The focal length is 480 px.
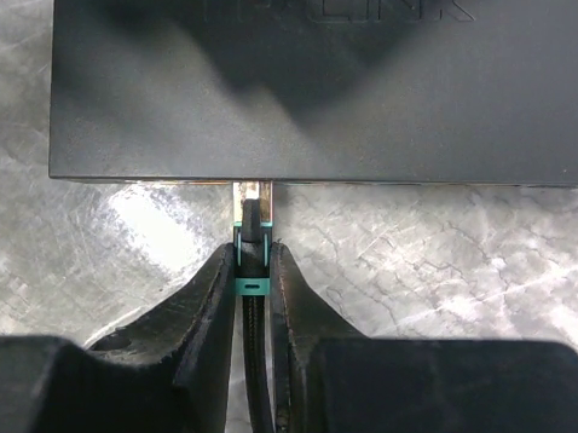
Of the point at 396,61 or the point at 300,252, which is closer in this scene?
the point at 396,61

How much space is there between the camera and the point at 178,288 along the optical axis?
0.156 meters

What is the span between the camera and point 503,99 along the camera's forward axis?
12.9 centimetres

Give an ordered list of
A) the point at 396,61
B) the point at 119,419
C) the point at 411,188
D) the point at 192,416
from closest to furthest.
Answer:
the point at 119,419, the point at 192,416, the point at 396,61, the point at 411,188

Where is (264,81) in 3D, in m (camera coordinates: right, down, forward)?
(-0.007, -0.037, 0.130)

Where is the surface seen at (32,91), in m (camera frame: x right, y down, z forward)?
(-0.087, -0.043, 0.156)

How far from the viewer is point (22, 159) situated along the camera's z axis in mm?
156

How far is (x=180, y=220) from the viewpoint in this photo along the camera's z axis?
0.510ft

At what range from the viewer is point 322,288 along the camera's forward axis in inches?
6.11

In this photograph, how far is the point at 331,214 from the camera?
155 mm

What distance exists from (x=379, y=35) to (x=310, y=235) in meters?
0.064

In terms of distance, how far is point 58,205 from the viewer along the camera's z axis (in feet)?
0.512

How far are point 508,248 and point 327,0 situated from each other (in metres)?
0.095

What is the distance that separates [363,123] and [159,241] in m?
0.076

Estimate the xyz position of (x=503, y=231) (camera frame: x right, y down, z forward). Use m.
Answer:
(0.068, 0.005, 0.154)

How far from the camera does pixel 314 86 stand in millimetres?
130

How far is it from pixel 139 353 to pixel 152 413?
15 mm

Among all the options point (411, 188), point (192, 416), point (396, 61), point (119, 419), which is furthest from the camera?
point (411, 188)

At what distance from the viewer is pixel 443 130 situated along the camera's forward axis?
130 millimetres

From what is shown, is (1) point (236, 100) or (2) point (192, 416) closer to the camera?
(2) point (192, 416)

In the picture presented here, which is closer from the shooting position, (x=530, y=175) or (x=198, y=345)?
(x=198, y=345)

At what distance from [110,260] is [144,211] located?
20mm

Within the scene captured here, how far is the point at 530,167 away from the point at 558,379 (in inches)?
4.32
